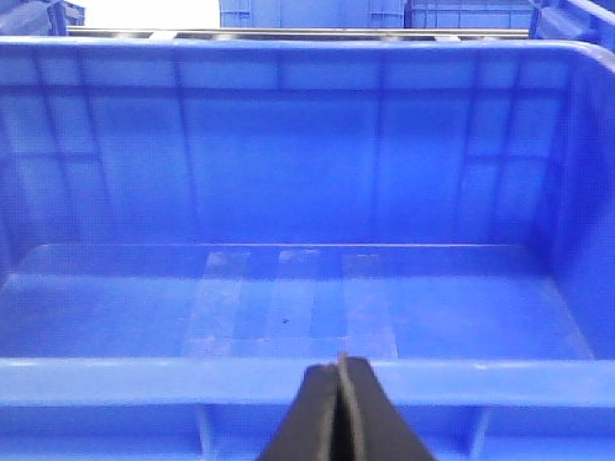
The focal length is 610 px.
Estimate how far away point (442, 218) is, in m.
0.478
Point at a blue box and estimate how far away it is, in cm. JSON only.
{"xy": [425, 12], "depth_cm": 175.8}
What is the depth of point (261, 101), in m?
0.424
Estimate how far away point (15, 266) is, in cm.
45.3
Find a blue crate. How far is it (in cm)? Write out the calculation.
Location: (252, 0)
Edges: (218, 0), (404, 1)
Size in pixels = √((404 − 218)² + (1 − 0)²) = 186 px
Actual size ≈ 43.3 cm
Distance = focal length × actual size ÷ size in pixels = 610 × 43.3 ÷ 186 = 142.0 cm
